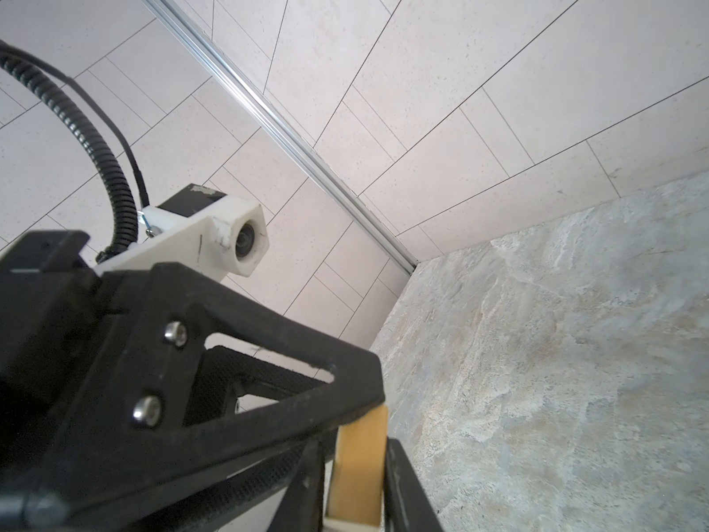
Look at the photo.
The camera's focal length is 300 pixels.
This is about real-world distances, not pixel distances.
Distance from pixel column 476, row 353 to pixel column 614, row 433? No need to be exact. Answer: around 6 inches
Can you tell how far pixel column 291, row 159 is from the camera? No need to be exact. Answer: around 26 inches
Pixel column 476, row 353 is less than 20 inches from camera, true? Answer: yes
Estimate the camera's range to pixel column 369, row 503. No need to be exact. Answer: around 3 inches
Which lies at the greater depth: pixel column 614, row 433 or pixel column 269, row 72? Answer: pixel column 269, row 72
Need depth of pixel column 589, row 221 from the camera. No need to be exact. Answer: around 14 inches
